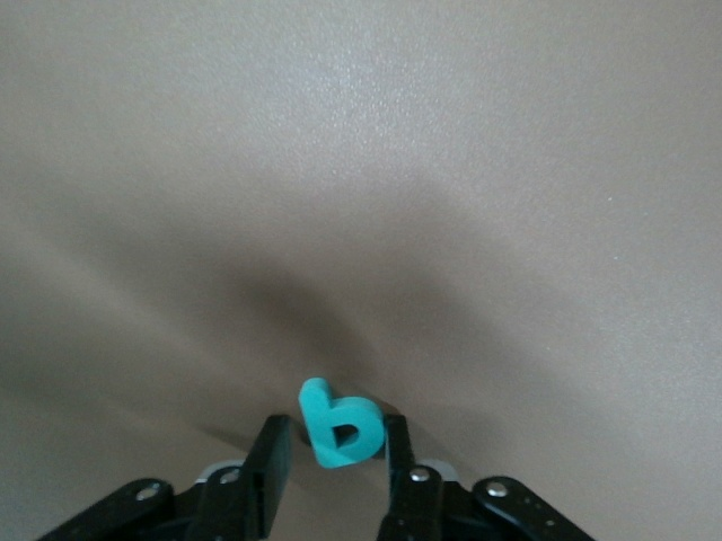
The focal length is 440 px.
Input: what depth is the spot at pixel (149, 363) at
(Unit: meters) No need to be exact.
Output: 0.15 m
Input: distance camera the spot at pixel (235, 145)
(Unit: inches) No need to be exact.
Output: 5 in
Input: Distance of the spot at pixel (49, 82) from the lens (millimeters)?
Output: 129 mm
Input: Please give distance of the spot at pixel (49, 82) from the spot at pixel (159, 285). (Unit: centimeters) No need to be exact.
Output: 7 cm
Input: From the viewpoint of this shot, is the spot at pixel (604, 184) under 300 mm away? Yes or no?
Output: Yes
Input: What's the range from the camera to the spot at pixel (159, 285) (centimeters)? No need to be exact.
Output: 14 cm
